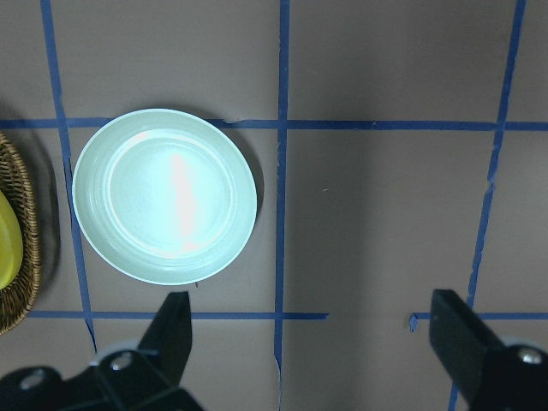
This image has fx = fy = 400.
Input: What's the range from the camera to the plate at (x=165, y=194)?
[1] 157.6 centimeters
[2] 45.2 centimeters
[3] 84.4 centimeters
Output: 2
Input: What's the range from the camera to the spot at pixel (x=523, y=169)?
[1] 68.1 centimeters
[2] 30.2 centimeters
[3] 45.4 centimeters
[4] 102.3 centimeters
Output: 3
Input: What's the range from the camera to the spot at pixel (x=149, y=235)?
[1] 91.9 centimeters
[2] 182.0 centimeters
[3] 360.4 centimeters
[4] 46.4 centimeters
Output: 4
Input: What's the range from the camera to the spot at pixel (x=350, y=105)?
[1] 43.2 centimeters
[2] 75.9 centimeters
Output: 1
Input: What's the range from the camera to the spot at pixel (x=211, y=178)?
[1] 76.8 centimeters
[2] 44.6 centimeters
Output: 2
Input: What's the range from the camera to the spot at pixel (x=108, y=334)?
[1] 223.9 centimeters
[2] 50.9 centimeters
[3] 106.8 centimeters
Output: 2
